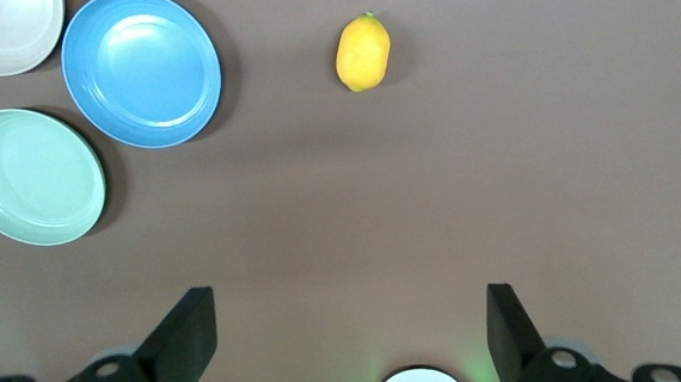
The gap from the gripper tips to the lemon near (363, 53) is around 380 mm.
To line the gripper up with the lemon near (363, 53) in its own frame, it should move 7 mm to the left and 97 mm up.
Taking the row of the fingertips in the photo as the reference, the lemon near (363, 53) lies above it.
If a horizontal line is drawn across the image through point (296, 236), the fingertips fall below it.
